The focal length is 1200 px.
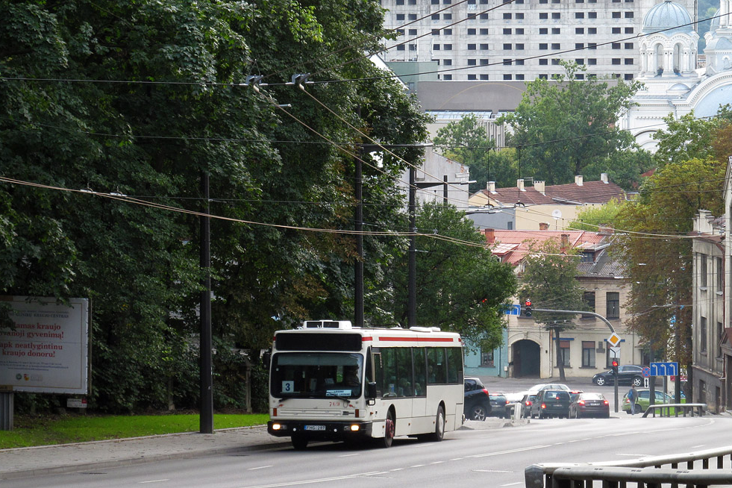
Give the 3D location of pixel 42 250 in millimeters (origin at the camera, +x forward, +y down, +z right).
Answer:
(22746, 121, -6146)

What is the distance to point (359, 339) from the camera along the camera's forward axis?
24.8 metres

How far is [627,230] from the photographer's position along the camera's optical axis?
2700 inches

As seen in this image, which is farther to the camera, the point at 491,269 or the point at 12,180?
the point at 491,269

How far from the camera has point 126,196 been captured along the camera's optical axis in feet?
81.1

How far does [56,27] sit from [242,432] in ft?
37.0

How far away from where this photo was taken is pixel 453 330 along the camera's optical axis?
48.8 meters

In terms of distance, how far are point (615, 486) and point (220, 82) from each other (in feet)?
49.0

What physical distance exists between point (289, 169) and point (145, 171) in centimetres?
637

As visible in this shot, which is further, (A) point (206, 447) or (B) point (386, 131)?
(B) point (386, 131)

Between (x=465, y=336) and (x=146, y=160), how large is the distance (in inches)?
1101

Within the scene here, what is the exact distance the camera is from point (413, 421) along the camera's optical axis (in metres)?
27.5

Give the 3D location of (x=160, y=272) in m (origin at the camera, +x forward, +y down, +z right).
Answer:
(26.24, 0.63, -4.50)

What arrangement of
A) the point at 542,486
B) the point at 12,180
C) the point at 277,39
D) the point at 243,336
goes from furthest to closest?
1. the point at 243,336
2. the point at 277,39
3. the point at 12,180
4. the point at 542,486

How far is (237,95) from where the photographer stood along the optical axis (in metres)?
25.0

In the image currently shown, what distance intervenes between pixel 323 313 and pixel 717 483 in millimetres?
28979

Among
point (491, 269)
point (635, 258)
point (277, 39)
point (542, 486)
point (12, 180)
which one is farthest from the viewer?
point (635, 258)

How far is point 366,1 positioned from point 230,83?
12523 millimetres

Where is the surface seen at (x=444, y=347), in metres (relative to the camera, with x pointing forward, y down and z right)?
(29.41, 2.54, 1.92)

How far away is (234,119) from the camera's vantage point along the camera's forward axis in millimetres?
25380

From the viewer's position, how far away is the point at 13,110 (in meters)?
21.7

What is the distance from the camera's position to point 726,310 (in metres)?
60.9

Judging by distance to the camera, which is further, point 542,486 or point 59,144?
point 59,144
